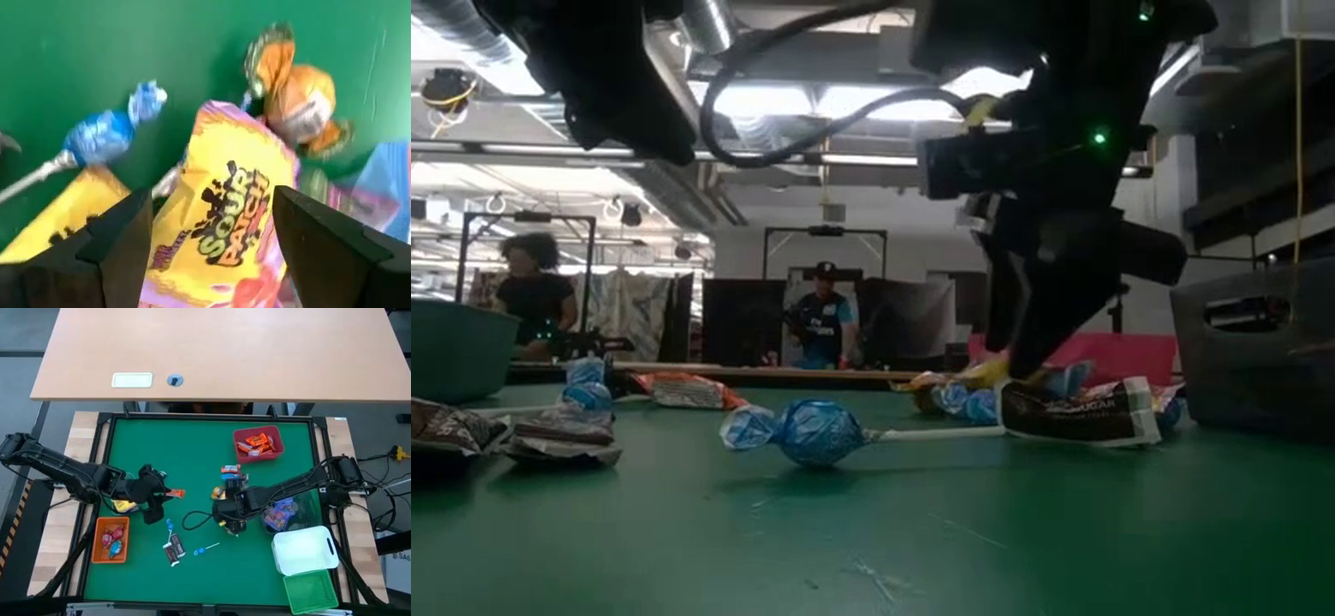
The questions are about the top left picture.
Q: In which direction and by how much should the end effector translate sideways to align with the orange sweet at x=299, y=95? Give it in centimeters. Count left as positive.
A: -3.9
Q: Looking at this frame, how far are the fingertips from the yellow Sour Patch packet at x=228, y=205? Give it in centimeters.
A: 0.9
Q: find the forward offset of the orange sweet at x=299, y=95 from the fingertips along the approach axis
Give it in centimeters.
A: 3.6
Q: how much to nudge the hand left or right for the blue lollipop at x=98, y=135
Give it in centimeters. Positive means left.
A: 4.0
